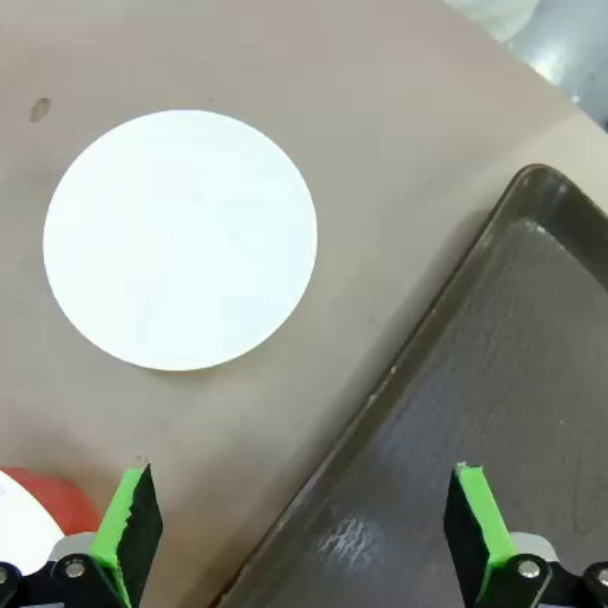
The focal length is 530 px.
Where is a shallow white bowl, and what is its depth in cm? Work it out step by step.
Location: (180, 238)
Edges: (43, 240), (317, 240)
Span in the image = 317 - 43 = 274 px
Actual span ≈ 11.5 cm
Depth = focal length × actual span / span in the image = 530 × 11.5 / 274 = 22.2 cm
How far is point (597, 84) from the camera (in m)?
1.29
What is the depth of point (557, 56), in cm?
128.8
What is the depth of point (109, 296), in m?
0.20
